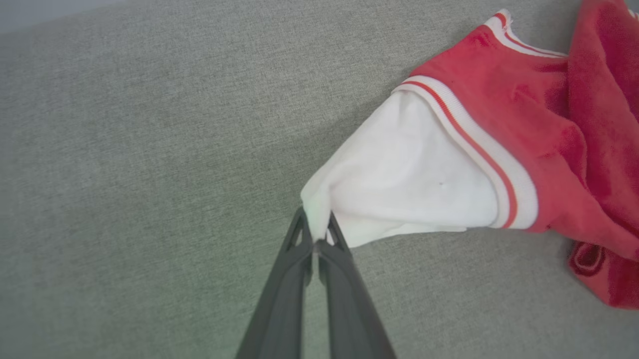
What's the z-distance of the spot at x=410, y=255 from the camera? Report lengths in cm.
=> 15.6 centimeters
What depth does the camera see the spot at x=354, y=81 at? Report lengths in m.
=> 0.178 meters
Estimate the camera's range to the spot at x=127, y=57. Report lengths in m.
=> 0.170 meters
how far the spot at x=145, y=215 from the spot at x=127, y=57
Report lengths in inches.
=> 4.5 inches
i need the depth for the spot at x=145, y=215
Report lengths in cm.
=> 14.9 centimeters
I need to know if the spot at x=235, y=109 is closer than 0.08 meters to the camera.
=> No
